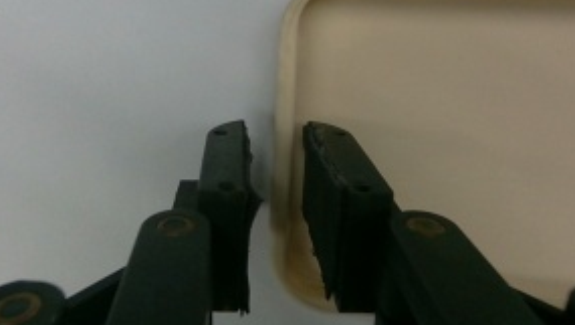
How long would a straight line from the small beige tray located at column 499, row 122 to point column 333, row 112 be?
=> 4.2 centimeters
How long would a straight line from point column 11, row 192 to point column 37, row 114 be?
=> 2.3 centimeters
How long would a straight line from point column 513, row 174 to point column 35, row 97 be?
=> 12.0 centimeters
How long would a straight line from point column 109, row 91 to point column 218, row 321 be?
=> 6.8 centimeters
